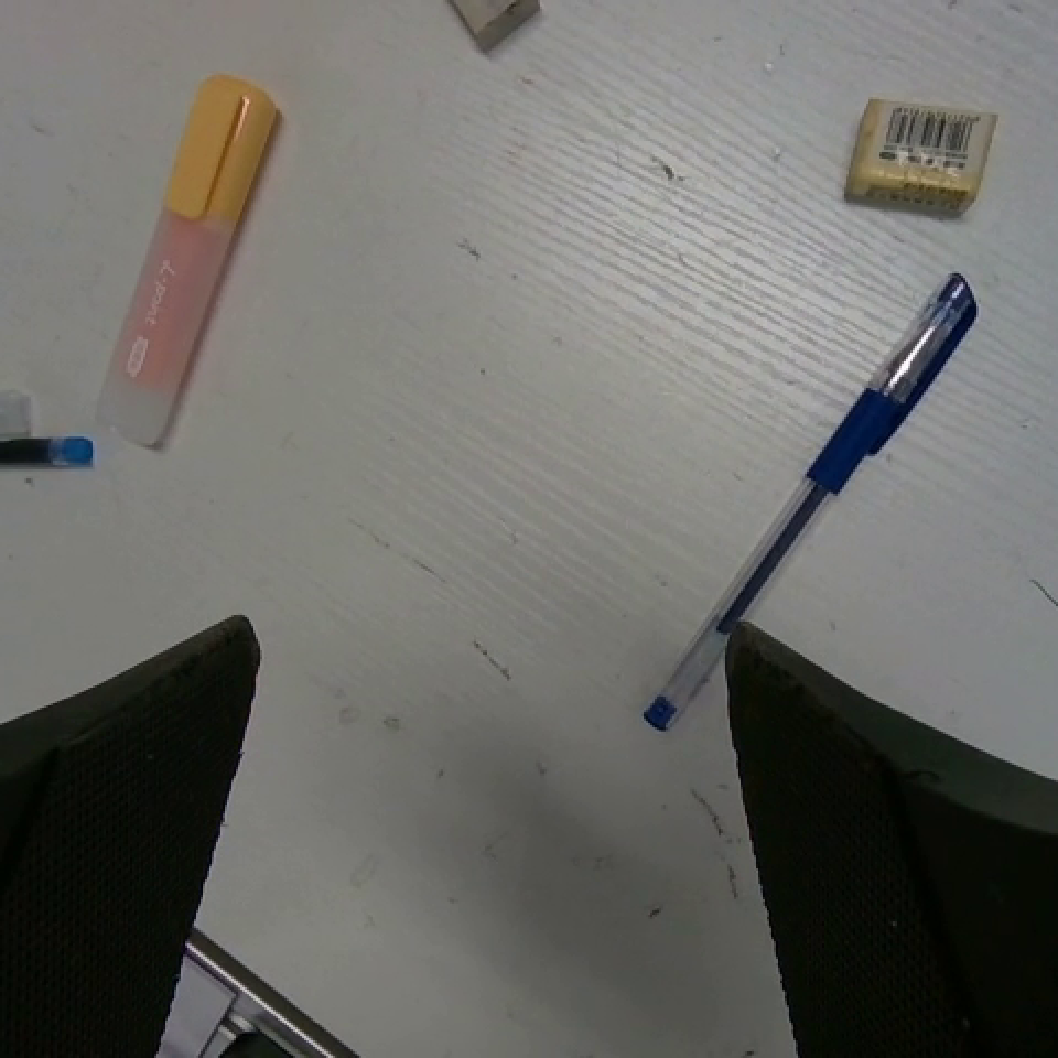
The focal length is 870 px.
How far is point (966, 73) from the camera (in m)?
0.228
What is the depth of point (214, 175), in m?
0.263
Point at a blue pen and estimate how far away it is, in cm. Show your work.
Position in the image: (924, 351)
Endpoints: (654, 726), (969, 288)
Apparent size = sqrt((969 - 654)^2 + (726 - 288)^2) = 540 px
Physical size ≈ 14.8 cm
Distance from the camera = focal length * physical size / apparent size = 870 * 14.8 / 540 = 23.8 cm
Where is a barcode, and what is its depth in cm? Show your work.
Position in the image: (913, 131)
Endpoints: (889, 127), (968, 135)
Apparent size = sqrt((968 - 889)^2 + (135 - 127)^2) = 79 px
Physical size ≈ 2.0 cm
Distance from the camera = focal length * physical size / apparent size = 870 * 2.0 / 79 = 22.0 cm
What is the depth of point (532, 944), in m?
0.275
